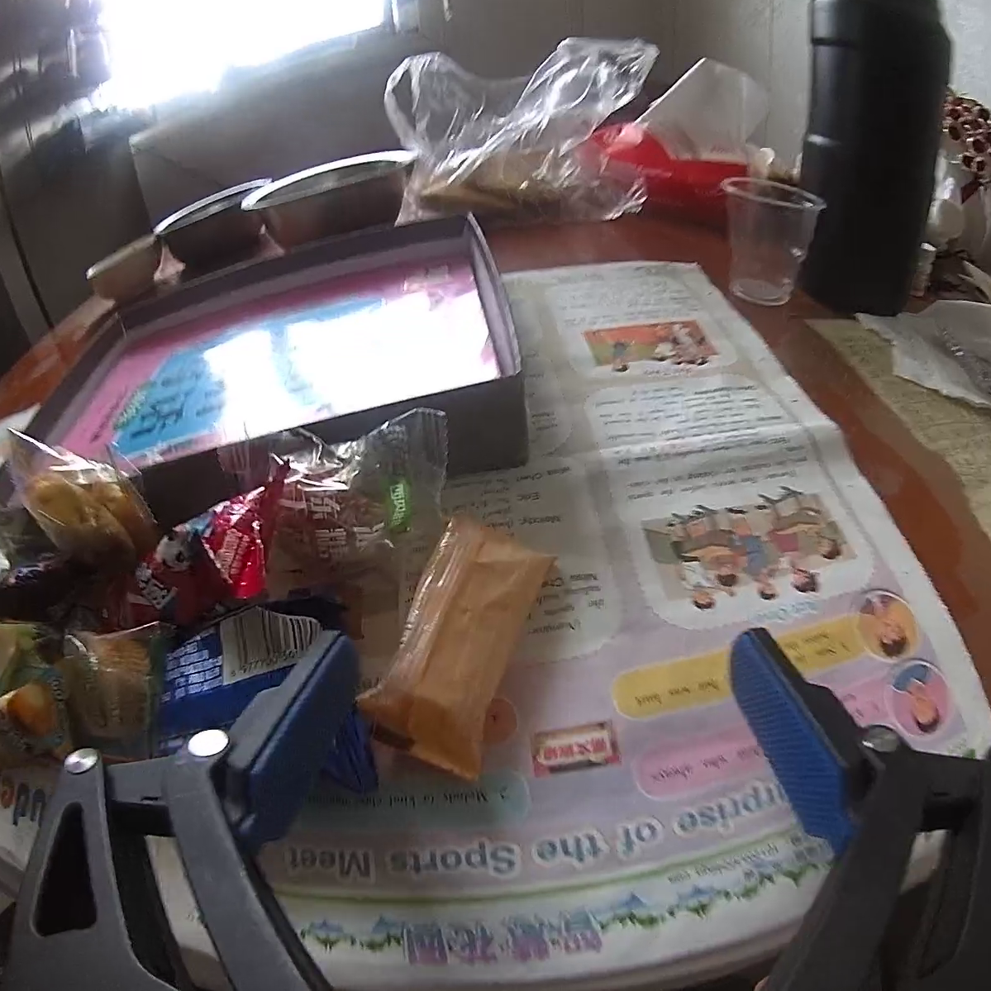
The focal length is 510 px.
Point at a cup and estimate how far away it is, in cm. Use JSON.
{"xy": [768, 248], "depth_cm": 26.7}
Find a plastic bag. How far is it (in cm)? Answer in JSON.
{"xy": [520, 132], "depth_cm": 30.2}
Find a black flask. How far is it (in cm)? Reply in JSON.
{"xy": [875, 132], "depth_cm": 19.9}
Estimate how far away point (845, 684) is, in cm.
12.7
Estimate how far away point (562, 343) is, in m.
0.256
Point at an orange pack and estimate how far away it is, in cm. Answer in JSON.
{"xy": [462, 636], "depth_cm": 12.6}
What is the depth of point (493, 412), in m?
0.174
